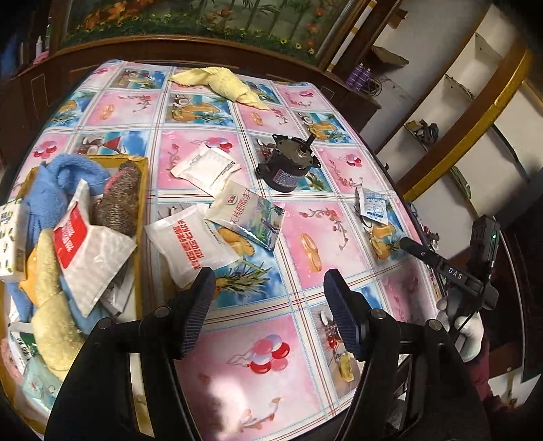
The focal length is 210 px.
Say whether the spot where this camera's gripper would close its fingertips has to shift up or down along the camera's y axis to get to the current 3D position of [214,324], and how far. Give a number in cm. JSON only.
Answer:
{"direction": "down", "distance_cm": 6.2}

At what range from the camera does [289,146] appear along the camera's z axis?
0.277 metres

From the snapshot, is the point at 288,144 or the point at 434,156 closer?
the point at 288,144

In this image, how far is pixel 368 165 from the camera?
43.8 cm

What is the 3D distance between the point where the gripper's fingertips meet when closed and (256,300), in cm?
8.8

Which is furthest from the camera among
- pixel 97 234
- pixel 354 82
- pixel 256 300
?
pixel 354 82

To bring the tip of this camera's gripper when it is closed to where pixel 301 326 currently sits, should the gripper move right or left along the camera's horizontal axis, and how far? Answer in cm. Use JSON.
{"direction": "right", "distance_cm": 3.5}

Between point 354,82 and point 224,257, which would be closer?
point 224,257

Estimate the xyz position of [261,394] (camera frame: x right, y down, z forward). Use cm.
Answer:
(-0.8, 16.4, 15.1)

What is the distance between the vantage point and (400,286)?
0.298m

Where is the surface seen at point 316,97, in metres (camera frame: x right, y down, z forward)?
(0.144, -0.382, 0.551)

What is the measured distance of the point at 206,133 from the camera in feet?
1.026

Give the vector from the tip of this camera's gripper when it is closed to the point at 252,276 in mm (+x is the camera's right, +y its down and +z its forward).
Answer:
(-18, 24, 87)

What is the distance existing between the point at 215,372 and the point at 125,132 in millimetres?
345

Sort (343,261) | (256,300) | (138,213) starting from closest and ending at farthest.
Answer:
(138,213) → (256,300) → (343,261)

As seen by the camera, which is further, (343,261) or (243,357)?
(343,261)

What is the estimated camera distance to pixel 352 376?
188mm

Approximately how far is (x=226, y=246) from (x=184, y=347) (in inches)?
6.05

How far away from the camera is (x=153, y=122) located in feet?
0.929

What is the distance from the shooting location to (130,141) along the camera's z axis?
0.803ft

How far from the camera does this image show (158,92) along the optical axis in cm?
33.5

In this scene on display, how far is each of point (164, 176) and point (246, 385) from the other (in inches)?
10.06

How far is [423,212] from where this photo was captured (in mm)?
1162

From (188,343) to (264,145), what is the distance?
0.338 meters

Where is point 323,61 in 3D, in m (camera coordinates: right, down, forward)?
(0.385, -1.133, 1.125)

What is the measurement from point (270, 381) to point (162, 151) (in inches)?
12.37

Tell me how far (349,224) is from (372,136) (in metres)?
1.606
